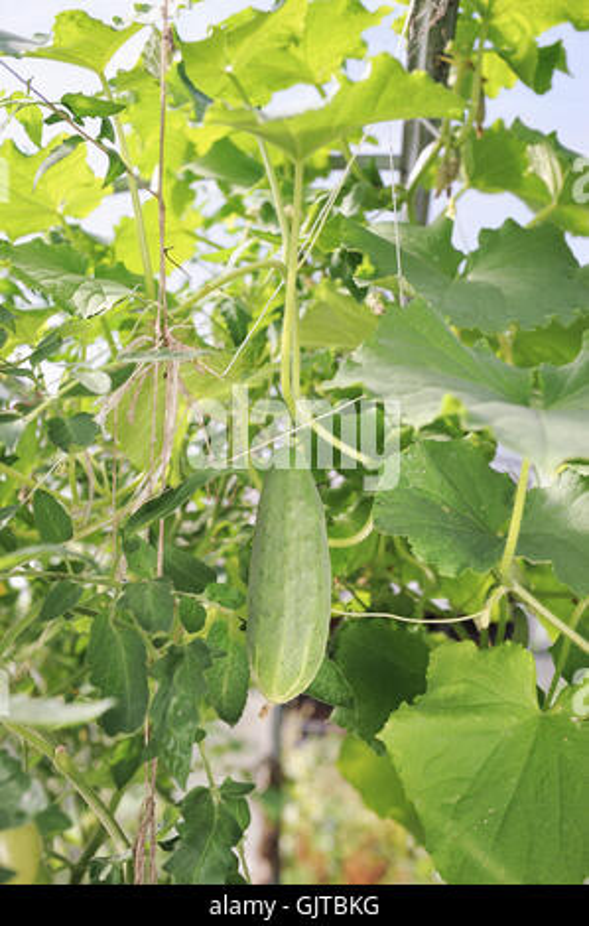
[request] need distance the green cucumber at pixel <288, 586> to the green leaf at pixel <347, 109>
Report lengths in millimetres.
[reply] 299
[request] Does pixel <473, 367> sit beyond the 400 millimeters mark from the camera? Reply YES or NO.
[reply] YES
[request] How much distance lies between pixel <396, 507> and the vine stem at pixel <292, 302>, point to point, in millimetres?
[reply] 223
